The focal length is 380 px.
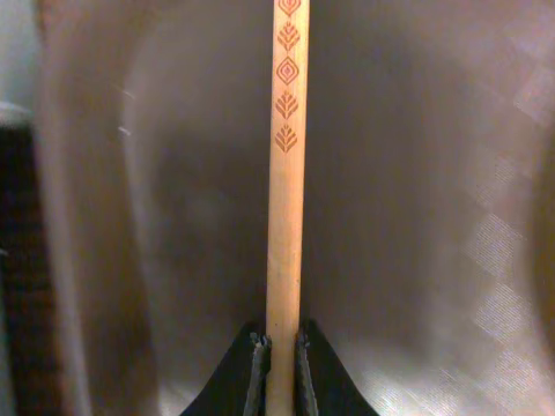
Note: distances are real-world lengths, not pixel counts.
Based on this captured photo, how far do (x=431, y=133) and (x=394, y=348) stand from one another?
55mm

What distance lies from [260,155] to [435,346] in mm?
65

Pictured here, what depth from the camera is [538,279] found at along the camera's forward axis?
93mm

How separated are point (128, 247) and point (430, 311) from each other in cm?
7.8

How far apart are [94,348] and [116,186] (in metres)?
0.041

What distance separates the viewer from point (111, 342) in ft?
0.311

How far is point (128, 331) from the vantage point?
0.315 ft

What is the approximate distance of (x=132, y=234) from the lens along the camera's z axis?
9.6 cm

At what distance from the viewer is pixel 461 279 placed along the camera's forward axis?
0.094 metres

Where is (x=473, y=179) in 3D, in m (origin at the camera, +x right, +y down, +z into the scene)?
(0.049, -0.007, 0.093)

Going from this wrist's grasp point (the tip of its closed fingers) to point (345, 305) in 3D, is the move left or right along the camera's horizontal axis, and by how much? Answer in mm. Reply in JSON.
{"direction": "right", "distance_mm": 18}

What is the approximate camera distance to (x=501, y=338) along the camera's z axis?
9.4cm

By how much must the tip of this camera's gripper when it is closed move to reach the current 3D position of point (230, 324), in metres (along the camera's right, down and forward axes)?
(-0.011, -0.004, 0.001)

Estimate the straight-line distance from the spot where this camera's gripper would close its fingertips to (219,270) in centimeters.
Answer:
2.2

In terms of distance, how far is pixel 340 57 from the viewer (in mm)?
92

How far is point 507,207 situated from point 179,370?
0.093m

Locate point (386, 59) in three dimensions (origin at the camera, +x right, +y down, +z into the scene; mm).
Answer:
(27, -37, 93)

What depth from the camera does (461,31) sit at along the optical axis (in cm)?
9.2

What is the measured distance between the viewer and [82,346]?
9.0 centimetres

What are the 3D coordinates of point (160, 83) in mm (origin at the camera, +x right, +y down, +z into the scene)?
(-30, -32, 96)

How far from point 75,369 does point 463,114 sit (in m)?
0.113
